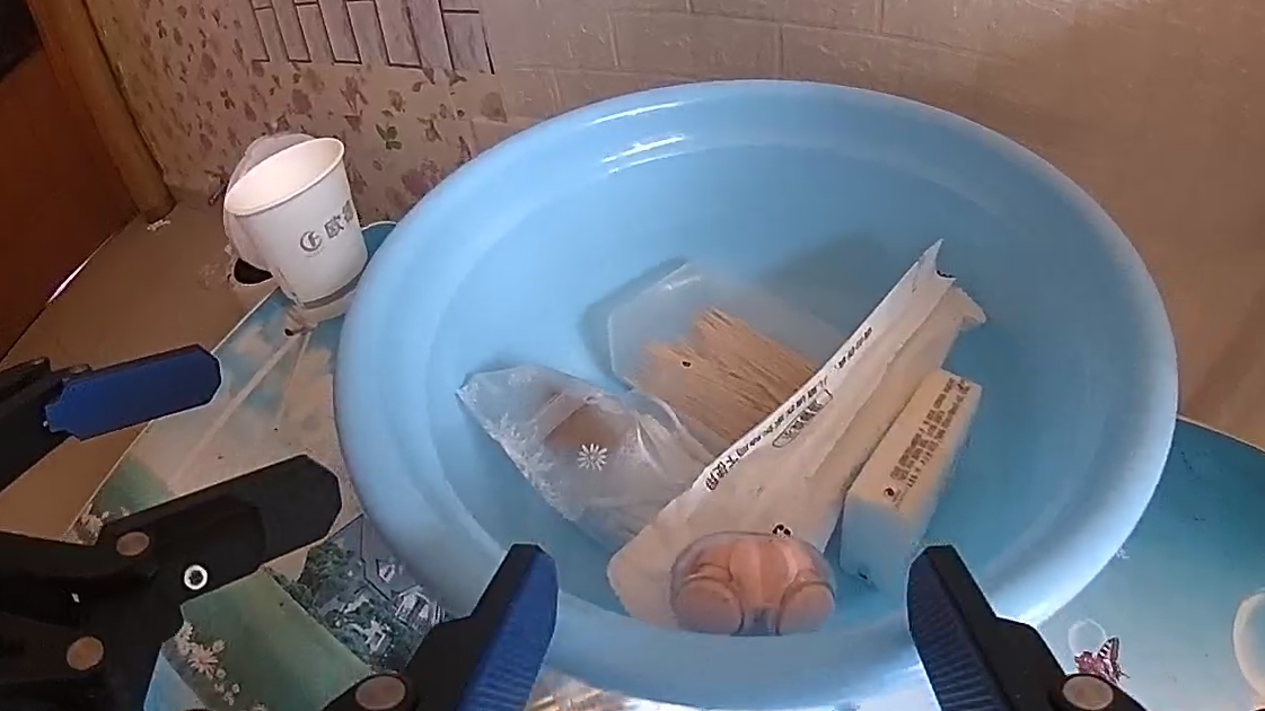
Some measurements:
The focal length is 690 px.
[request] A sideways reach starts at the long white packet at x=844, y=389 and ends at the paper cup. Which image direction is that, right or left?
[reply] left
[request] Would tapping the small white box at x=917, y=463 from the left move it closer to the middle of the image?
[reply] no
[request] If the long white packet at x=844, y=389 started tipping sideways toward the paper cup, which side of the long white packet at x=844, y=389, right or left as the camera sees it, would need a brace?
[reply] left
